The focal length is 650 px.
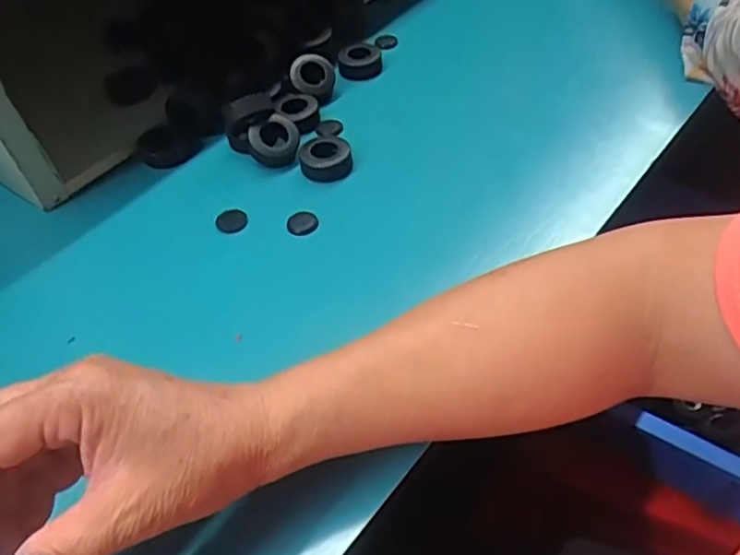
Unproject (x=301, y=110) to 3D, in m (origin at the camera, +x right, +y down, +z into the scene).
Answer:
(-0.057, -0.139, 0.534)

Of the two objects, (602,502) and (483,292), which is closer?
(483,292)

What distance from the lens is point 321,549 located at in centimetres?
30.5

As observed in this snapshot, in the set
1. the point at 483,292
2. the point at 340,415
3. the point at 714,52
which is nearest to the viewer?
the point at 340,415

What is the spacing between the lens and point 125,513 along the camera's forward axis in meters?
0.235

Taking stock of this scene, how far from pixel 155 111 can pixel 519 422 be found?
0.421 m

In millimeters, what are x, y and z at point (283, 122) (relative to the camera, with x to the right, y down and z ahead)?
(-66, -119, 496)

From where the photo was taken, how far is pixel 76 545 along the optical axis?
23.0 cm

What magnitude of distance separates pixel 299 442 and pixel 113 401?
7.5 cm

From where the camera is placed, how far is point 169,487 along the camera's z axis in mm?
243

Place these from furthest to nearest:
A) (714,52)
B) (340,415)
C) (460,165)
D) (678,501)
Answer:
(460,165) → (678,501) → (714,52) → (340,415)

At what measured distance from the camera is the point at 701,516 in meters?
0.540

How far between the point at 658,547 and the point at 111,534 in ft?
1.612

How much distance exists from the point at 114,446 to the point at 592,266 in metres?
0.214

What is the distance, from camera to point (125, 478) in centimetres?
23.9

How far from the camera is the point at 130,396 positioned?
9.69 inches

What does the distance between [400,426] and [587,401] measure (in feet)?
0.297

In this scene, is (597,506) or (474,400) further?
(597,506)

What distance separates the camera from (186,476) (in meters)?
0.245

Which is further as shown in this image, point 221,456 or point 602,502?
point 602,502

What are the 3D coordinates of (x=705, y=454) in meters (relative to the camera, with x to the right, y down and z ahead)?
(0.252, 0.133, 0.484)

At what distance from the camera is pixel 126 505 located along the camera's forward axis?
0.236 meters

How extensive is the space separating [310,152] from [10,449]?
0.307 m
